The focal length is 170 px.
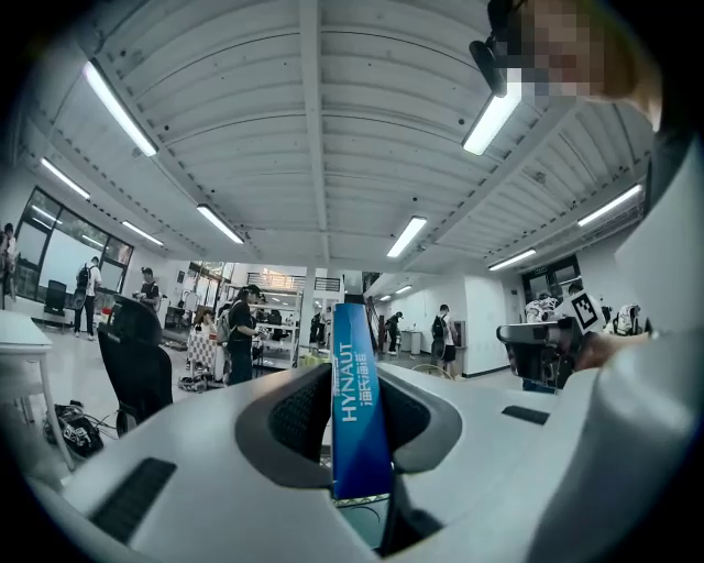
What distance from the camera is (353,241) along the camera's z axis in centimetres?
339.3

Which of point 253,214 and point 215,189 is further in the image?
point 253,214

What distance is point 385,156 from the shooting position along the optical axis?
4.918 ft

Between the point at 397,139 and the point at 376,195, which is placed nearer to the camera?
the point at 397,139

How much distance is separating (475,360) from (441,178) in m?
3.76

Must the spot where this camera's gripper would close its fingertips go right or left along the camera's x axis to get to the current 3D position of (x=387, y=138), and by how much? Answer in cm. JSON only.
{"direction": "right", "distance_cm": 36.9}

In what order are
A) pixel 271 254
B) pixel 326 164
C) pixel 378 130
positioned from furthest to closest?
pixel 271 254, pixel 326 164, pixel 378 130

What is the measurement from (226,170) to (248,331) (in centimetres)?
202.8

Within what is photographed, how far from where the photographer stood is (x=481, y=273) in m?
3.60

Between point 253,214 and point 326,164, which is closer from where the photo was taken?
point 326,164

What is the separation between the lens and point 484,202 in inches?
66.19

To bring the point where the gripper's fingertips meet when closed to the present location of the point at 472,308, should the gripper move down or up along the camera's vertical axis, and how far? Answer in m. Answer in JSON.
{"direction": "down", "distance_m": 0.567}

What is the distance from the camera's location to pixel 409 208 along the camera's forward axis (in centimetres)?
228.5

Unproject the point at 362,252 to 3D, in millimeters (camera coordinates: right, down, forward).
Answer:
(327, -705, 3886)

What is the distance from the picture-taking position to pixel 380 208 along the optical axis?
2359 millimetres

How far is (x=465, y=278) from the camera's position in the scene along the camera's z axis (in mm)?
3510

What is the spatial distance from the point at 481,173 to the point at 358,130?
149.5cm

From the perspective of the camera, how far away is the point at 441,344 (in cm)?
296.8

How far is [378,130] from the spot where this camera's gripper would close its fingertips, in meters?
1.85

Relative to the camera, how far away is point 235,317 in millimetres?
1697

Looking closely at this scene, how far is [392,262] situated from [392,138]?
3.25 meters

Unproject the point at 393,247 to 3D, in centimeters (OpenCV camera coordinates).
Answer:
(75.6, -57.9, 272.9)

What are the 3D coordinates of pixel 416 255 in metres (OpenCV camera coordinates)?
(1.523, -0.594, 3.556)

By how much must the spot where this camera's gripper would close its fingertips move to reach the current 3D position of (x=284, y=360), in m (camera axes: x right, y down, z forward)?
(-1.510, 1.781, 3.428)

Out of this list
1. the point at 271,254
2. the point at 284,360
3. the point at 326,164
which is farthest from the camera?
the point at 271,254

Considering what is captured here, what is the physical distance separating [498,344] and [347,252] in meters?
4.48

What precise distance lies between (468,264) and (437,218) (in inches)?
80.73
